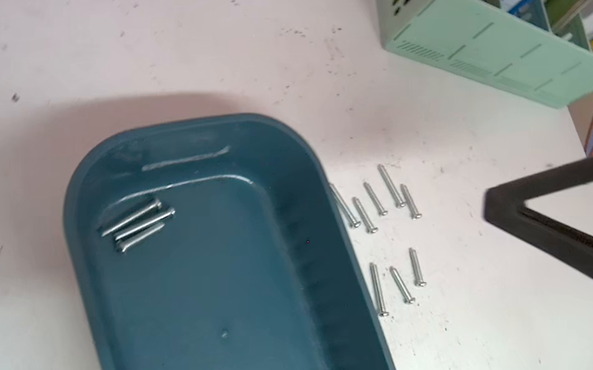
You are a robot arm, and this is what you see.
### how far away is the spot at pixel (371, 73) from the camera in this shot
Roughly 440 millimetres.

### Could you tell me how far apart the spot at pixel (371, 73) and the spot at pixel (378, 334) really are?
Straight line: 262 millimetres.

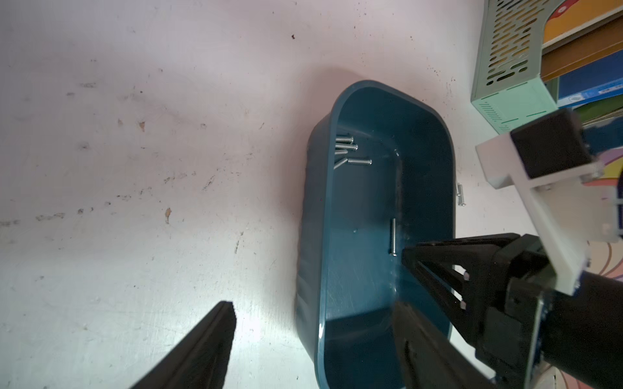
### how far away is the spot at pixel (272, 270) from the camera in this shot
Roughly 197 millimetres.

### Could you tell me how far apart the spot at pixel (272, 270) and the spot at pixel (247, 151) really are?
Straight line: 102 millimetres.

